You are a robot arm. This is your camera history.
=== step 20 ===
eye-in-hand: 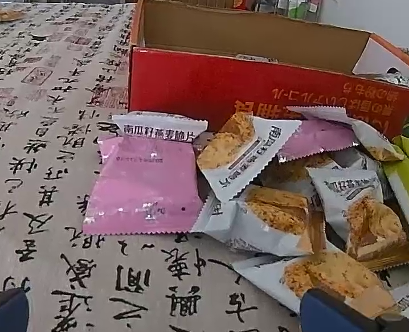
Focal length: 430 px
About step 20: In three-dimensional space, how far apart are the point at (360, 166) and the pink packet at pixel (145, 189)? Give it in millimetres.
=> 155 mm
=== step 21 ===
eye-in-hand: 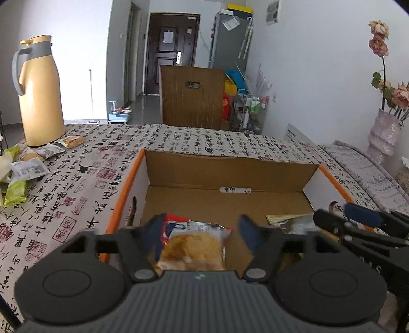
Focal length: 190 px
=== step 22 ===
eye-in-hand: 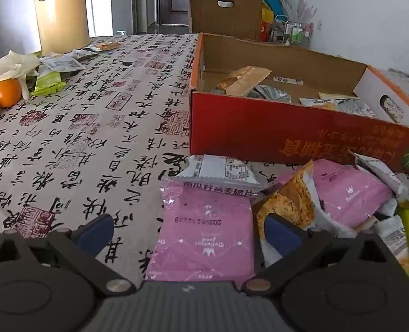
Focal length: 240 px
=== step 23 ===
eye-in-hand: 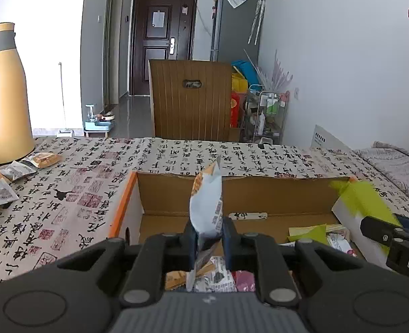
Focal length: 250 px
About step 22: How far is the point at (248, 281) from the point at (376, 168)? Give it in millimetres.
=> 163 mm
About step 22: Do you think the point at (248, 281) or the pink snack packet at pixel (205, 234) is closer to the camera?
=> The point at (248, 281)
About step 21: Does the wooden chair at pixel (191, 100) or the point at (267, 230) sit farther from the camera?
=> The wooden chair at pixel (191, 100)
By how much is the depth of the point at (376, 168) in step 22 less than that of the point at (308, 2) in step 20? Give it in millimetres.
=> 1954 mm
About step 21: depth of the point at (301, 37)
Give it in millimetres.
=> 1113 mm
